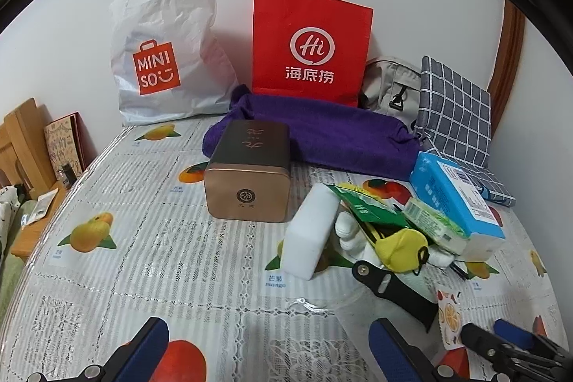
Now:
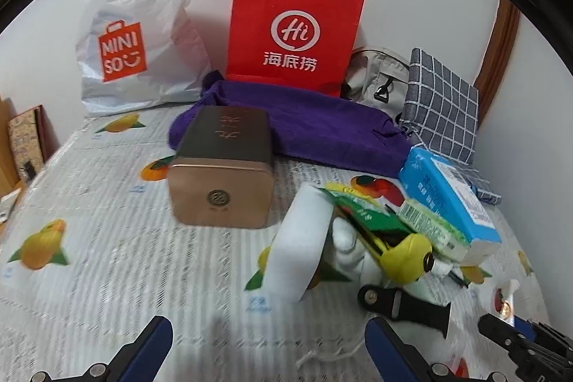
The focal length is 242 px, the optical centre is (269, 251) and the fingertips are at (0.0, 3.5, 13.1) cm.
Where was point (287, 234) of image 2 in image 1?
[297, 223]
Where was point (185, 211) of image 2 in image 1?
[217, 207]
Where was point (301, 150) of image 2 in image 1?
[317, 157]
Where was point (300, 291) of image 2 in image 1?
[309, 271]
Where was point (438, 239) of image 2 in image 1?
[435, 231]
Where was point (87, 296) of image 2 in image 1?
[132, 272]
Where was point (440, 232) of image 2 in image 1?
[436, 225]
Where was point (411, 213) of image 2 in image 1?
[414, 210]
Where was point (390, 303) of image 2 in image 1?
[380, 280]
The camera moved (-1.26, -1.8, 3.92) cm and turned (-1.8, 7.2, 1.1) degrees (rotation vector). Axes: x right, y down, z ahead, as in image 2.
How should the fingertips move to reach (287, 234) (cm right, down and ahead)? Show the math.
Match in image 1: (297, 223)
Lens distortion: small
With the camera's turn undone = (297, 223) rotated by (1.8, -7.2, -1.1) degrees = (266, 215)
Disparity in x = 266 - 287 = -21 px
Pixels from centre = 266 - 269 = -3 px
Depth = (focal length × move right - pixels from centre × move ahead) / disparity = (242 × (-1.26) - (-3) × 3.92) / (-21) = (-304.92 - (-11.76)) / (-21) = -293.16 / (-21) = 14.0 cm
Right of the camera = (x - centre x) × depth / focal length = (287 - 269) × 14.0 / 242 = 1.0 cm
Down from the camera = (y - centre y) × depth / focal length = (234 - 251) × 14.0 / 242 = -1.0 cm
Offset = (right, down, depth) - fingertips = (1.0, -1.0, 14.0) - (0.0, 3.5, 13.1) = (1.0, -4.5, 0.9) cm
Would the fingertips close on that exact spot? no
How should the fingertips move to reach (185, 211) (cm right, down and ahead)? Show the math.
Match in image 1: (217, 207)
Lens distortion: small
With the camera's turn undone = (217, 207) rotated by (1.8, -7.2, -1.1) degrees = (183, 199)
Disparity in y = 199 - 211 = -12 px
Pixels from centre = 199 - 251 = -52 px
Depth = (focal length × move down - pixels from centre × move ahead) / disparity = (242 × (-1.8) - (-52) × 3.92) / (-12) = (-435.6 - (-203.84)) / (-12) = -231.76 / (-12) = 19.3 cm
Right of the camera ≈ -7.1 cm
Down from the camera ≈ -3.3 cm
Offset = (right, down, depth) - fingertips = (-7.1, -3.3, 19.3) - (0.0, 3.5, 13.1) = (-7.1, -6.8, 6.2) cm
Would the fingertips close on that exact spot? no
